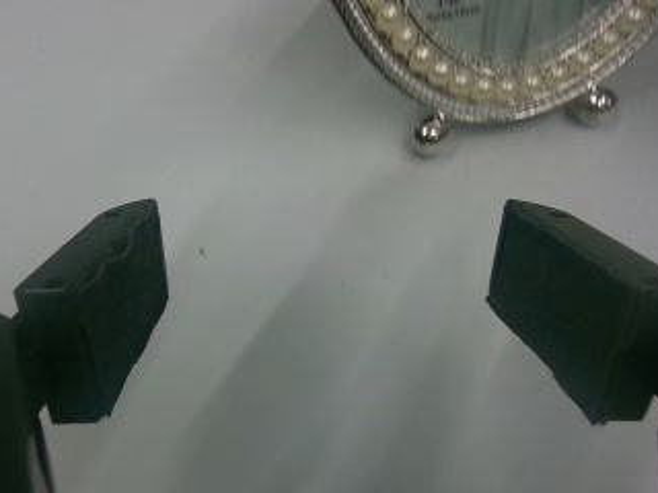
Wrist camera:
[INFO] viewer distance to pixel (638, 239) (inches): 5.3
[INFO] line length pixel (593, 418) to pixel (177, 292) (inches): 4.2
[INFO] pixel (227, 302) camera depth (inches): 5.1
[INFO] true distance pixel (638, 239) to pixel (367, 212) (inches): 3.1
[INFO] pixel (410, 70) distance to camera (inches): 5.5
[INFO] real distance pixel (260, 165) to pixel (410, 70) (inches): 2.3
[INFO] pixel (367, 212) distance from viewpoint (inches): 5.7
